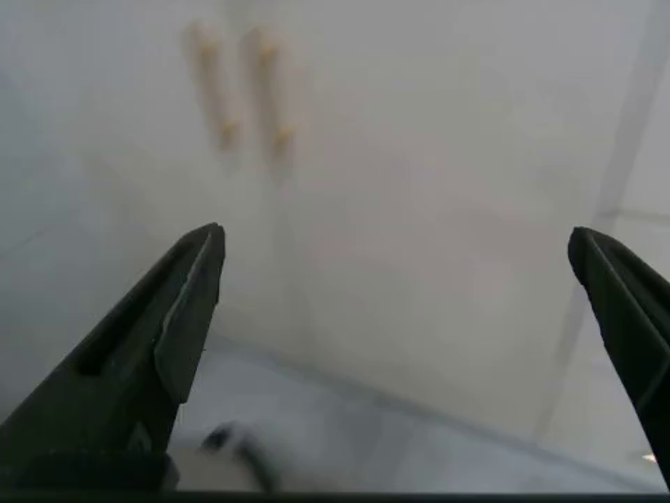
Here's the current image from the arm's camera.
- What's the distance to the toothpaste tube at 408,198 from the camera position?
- No toothpaste tube in this image
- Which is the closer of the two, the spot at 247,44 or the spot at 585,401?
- The spot at 247,44
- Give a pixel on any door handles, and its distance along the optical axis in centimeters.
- 268,92, 52 centimeters
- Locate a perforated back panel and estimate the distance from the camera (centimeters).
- Not found
